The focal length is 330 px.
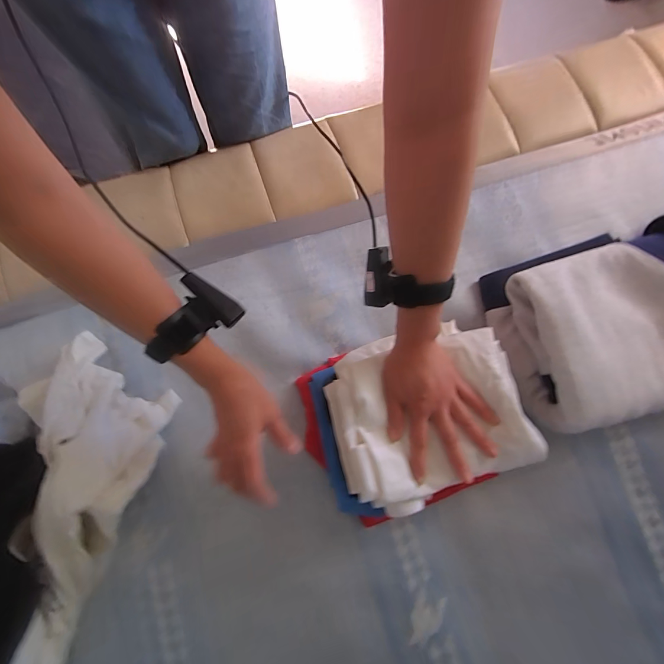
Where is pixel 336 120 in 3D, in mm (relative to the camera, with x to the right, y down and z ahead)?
(8, -406, 642)

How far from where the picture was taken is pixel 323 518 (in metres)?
0.482

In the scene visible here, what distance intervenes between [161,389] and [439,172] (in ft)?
1.559

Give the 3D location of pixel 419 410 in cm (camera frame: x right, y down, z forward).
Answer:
(10.3, 9.4, 39.6)

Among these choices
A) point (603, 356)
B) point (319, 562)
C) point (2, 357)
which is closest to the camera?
point (603, 356)

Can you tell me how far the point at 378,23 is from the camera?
42.31 inches

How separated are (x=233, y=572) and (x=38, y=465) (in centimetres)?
31.6

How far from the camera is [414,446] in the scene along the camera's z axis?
1.330 ft

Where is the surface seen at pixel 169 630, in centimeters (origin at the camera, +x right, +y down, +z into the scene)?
(-21.8, 40.0, 43.7)

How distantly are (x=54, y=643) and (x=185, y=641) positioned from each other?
155 millimetres

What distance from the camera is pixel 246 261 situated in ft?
1.777

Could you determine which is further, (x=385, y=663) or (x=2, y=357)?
(x=2, y=357)

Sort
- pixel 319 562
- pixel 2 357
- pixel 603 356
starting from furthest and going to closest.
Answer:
pixel 2 357 → pixel 319 562 → pixel 603 356

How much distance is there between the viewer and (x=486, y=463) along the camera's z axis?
40.2 cm

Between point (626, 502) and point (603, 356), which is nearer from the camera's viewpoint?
point (603, 356)

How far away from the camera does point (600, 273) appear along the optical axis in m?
0.464

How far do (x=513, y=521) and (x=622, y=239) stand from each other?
18.58 inches

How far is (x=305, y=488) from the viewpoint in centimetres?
49.3

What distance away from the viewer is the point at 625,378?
416 millimetres

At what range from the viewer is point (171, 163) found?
0.621m

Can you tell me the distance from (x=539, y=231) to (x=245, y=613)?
0.725 meters

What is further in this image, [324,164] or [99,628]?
[324,164]

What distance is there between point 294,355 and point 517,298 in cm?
33.5
